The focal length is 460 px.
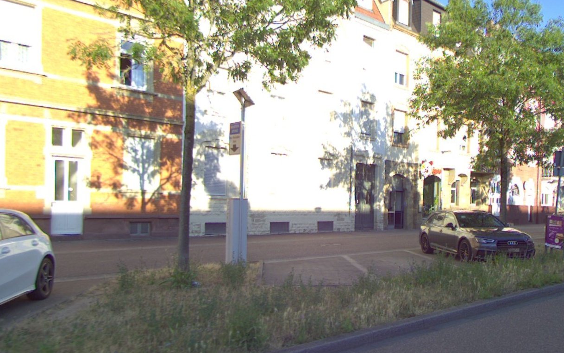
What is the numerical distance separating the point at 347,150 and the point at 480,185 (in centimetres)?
1405

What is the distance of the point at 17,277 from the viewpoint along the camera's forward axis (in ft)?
21.5

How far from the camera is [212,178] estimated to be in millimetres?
19144

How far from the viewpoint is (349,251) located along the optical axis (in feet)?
48.8

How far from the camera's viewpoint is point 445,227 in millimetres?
13663

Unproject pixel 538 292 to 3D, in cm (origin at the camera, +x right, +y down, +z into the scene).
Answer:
(458, 197, 785)

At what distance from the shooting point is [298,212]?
2138 cm

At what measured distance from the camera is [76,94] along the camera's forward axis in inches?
626

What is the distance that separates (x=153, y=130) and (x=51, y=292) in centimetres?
1042

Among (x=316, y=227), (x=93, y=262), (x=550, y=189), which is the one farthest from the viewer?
(x=550, y=189)

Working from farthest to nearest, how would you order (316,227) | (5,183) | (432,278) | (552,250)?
(316,227) → (5,183) → (552,250) → (432,278)

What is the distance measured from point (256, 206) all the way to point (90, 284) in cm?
1137

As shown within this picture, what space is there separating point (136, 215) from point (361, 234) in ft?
32.0

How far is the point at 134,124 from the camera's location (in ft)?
55.9

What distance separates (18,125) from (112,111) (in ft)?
9.49

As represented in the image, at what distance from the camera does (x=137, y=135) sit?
17.3 meters

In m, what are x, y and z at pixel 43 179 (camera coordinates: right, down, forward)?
(-7.62, 0.12, 15.21)

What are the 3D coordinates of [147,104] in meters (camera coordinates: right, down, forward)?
(-4.91, -2.52, 17.35)

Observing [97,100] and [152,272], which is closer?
[152,272]

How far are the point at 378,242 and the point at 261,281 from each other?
10232 millimetres

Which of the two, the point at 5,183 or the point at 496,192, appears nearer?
the point at 5,183

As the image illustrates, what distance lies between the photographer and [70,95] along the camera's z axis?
1575 cm

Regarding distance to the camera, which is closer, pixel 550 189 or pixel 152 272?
pixel 152 272
